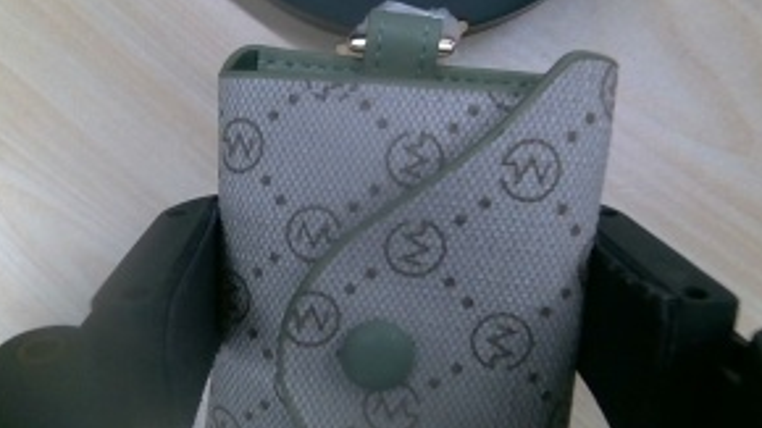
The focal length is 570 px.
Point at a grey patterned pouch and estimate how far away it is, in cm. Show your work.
Position in the image: (413, 169)
Edges: (228, 260), (580, 278)
Size in pixels = sqrt((580 - 228)^2 + (278 - 260)^2) = 352 px
Real size ≈ 5.1 cm
Distance from the camera = focal length * real size / size in pixels = 570 * 5.1 / 352 = 8.3 cm
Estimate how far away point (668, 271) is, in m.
0.074
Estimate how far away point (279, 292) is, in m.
0.084
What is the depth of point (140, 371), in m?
0.068
